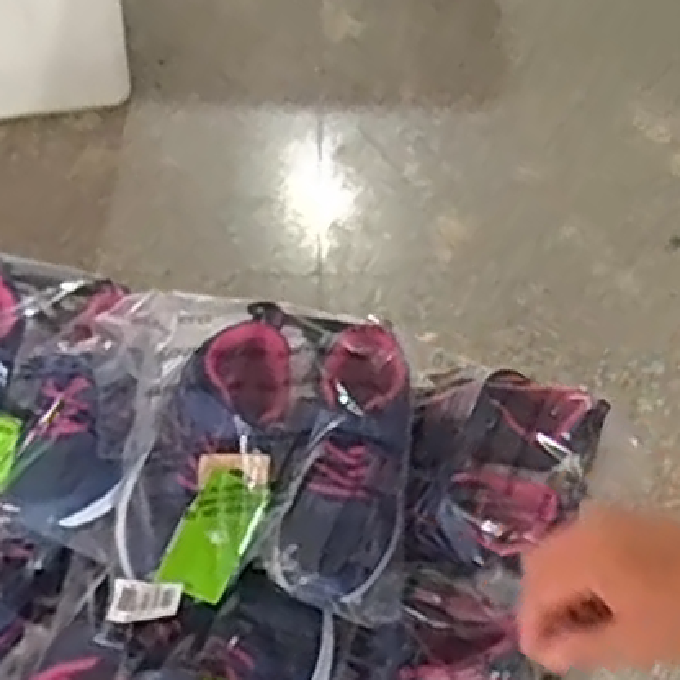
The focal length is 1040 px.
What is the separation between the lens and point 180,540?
2.198 ft

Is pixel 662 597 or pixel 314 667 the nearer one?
pixel 662 597

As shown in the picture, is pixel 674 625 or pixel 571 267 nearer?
pixel 674 625

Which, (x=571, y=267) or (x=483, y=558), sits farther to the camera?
(x=571, y=267)

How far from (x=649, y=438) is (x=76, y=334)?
1.159 metres

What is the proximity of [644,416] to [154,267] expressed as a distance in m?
0.902

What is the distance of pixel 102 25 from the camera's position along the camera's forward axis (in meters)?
2.026

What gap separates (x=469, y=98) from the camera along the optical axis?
2181 mm

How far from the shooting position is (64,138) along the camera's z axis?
2.094 m

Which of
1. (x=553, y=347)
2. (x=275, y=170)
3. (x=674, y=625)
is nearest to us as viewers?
(x=674, y=625)

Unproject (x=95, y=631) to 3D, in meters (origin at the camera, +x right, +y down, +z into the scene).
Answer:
(-0.148, 0.180, 0.670)

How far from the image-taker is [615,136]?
7.093 ft

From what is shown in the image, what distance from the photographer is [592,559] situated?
1.777 feet

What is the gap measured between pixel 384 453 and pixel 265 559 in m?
0.103

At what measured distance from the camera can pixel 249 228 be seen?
6.578ft

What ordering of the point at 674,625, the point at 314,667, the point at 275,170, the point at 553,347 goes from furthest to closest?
the point at 275,170 → the point at 553,347 → the point at 314,667 → the point at 674,625

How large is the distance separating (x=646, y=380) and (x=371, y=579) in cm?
122.5

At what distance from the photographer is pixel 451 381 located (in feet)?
2.654

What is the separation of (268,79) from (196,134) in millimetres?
223

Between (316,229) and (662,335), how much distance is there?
2.314 ft

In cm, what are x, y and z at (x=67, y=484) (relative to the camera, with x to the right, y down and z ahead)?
(-17.1, 9.3, 69.9)

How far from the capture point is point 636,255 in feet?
6.392

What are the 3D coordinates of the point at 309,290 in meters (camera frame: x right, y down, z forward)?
(-0.049, -0.089, 1.880)
